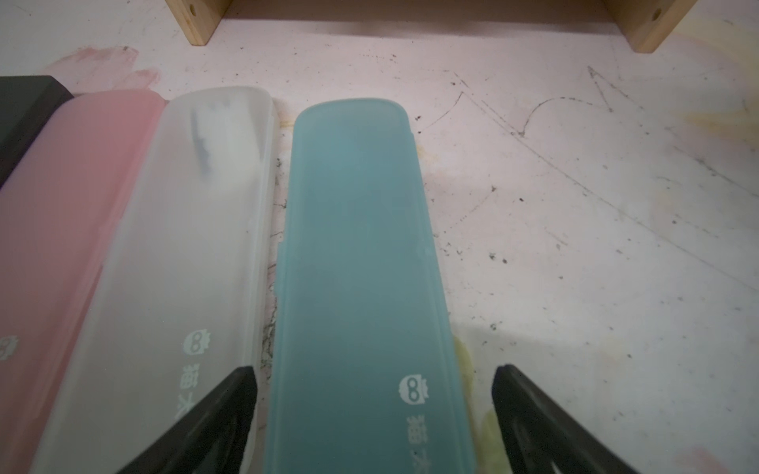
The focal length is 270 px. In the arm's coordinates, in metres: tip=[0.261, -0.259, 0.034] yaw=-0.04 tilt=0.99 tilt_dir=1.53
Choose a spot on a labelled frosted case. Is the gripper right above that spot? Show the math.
Labelled frosted case: pixel (172, 323)
Where the gripper would land: (375, 381)
Gap right in the picture: about -0.090 m
Gap up in the picture: about 0.021 m
Picture right, in the arm's axes = (cos(yaw), sin(yaw)) = (cos(-0.04), sin(-0.04)) = (0.999, -0.040)
Picture up, in the arm's axes = (-sin(yaw), cos(yaw)) = (0.040, 0.999)
Move = gap right * picture right + gap up * picture up = -0.090 * (0.999, -0.040) + 0.021 * (0.040, 0.999) = (-0.089, 0.025) m
Goal = tip + move = (0.261, -0.259) + (-0.089, 0.025) = (0.172, -0.234) m
Length of the move = sqrt((-0.089)^2 + 0.025^2) = 0.092 m
Lined up (within 0.02 m)? 0.092 >= 0.02, so no
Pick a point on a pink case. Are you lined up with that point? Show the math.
Pink case: pixel (67, 190)
Where the gripper would land: (375, 381)
Gap right in the picture: about -0.174 m
Gap up in the picture: about 0.090 m
Picture right, in the arm's axes = (cos(yaw), sin(yaw)) = (cos(-0.04), sin(-0.04)) = (0.999, -0.040)
Picture up, in the arm's axes = (-sin(yaw), cos(yaw)) = (0.040, 0.999)
Move = gap right * picture right + gap up * picture up = -0.174 * (0.999, -0.040) + 0.090 * (0.040, 0.999) = (-0.170, 0.097) m
Goal = tip + move = (0.261, -0.259) + (-0.170, 0.097) = (0.091, -0.162) m
Length of the move = sqrt((-0.170)^2 + 0.097^2) = 0.196 m
Lined up (within 0.02 m)? 0.196 >= 0.02, so no
